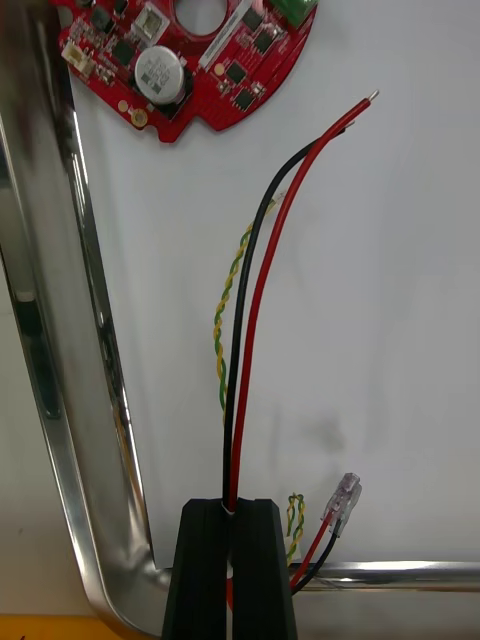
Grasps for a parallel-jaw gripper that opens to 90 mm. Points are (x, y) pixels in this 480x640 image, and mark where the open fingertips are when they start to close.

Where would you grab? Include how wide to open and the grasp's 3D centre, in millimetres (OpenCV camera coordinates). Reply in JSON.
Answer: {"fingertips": [[281, 79], [379, 186]], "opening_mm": 51, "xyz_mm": [36, -66, 140]}

